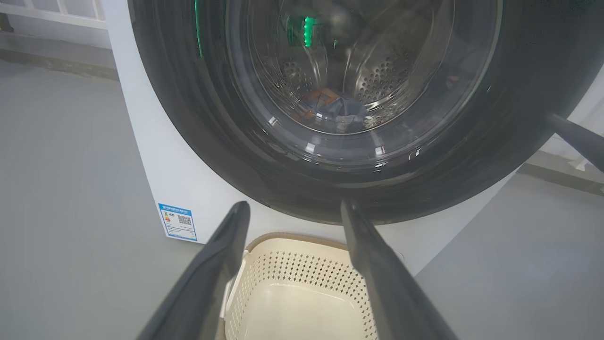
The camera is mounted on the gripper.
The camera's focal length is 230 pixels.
From where the picture was taken, the point at column 258, row 141 is about 31.8 cm away.
Ranking the point at column 99, row 278 and the point at column 127, row 13 by depth, the farther comes out as the point at column 99, row 278.
Looking through the camera, the point at column 62, row 53 is about 90.3 cm away.
Comparing the point at column 81, row 143 and the point at column 362, row 182, the more distant object is the point at column 81, row 143.
The straight-line distance between the point at column 362, row 182 and the point at column 62, row 53 is 133.7 cm.
From the point at column 127, row 13 to the point at column 81, row 143 it is 62.9 cm.
The point at column 362, row 320 sits 46.5 cm from the camera.
